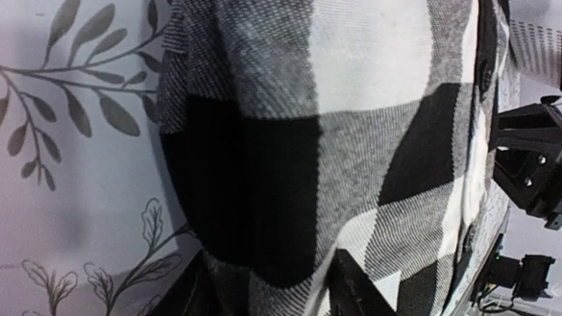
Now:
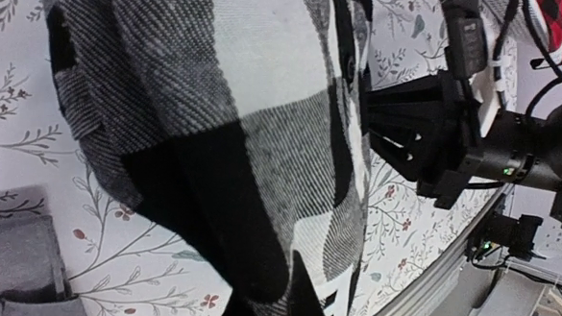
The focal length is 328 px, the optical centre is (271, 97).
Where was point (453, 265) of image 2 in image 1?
[463, 311]
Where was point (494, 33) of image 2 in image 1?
[509, 68]
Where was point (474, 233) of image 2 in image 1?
[480, 278]
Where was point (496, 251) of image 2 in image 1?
[490, 293]
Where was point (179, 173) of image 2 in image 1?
on the gripper
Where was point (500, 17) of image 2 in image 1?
[518, 52]
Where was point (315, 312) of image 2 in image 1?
on the gripper
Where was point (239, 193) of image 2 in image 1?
on the gripper
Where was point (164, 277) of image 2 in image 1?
out of view
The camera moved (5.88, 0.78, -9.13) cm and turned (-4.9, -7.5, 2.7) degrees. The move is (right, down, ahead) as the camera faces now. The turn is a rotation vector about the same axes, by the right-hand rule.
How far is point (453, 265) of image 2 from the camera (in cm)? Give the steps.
Match in image 1: (463, 311)
Lens distortion: too large to triangulate
Estimated depth ≈ 48.3 cm
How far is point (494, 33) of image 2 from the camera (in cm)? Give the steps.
Match in image 1: (509, 68)
Lens distortion: too large to triangulate
Estimated depth ≈ 47.8 cm
